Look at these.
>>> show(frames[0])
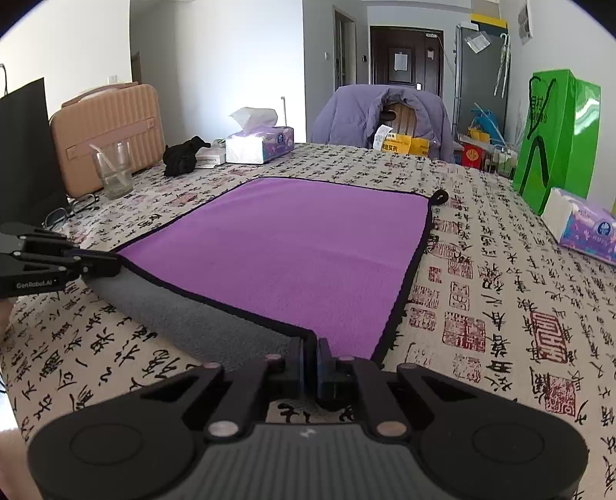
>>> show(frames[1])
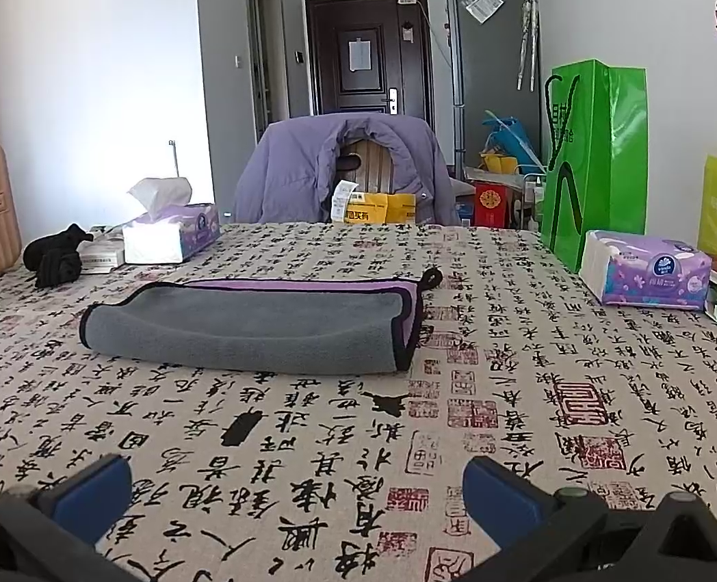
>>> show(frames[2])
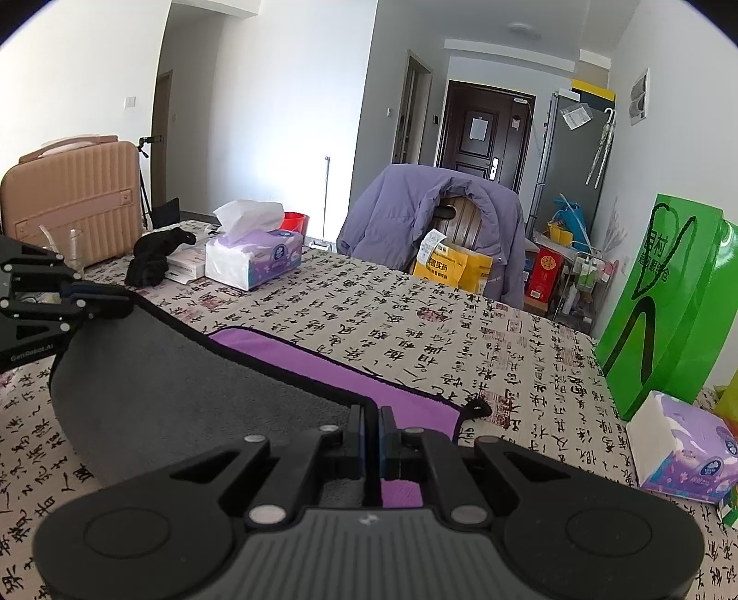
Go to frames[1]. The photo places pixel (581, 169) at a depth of 59.0 cm.
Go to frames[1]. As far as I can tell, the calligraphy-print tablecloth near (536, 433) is 30.8 cm from the camera.
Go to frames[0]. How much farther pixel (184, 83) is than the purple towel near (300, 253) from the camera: 256.3 cm.
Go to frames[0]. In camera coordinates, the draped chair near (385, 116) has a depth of 93.7 cm.
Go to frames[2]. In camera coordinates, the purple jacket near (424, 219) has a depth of 92.0 cm.
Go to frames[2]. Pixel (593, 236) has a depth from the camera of 220.1 cm.
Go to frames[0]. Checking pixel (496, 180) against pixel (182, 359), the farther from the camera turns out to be pixel (496, 180).
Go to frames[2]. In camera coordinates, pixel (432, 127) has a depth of 383.4 cm.
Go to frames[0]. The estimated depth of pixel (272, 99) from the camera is 258.5 cm.
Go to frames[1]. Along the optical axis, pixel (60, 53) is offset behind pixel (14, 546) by 273.1 cm.
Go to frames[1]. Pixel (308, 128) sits 125.8 cm from the camera.
